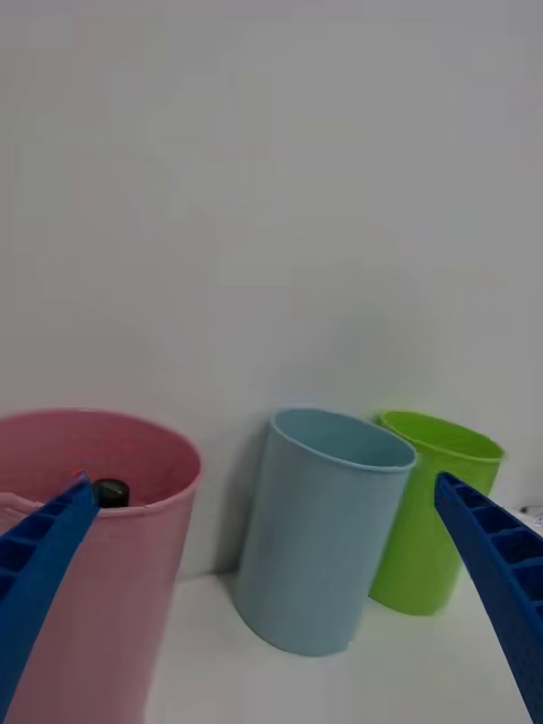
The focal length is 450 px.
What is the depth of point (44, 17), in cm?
33.1
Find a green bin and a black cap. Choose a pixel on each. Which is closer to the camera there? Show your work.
Green bin: pixel (419, 563), depth: about 54.3 cm
Black cap: pixel (104, 491), depth: about 32.8 cm
Comparison: 32.8 < 54.3
Closer: black cap
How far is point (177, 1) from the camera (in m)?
0.363
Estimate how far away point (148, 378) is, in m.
0.441
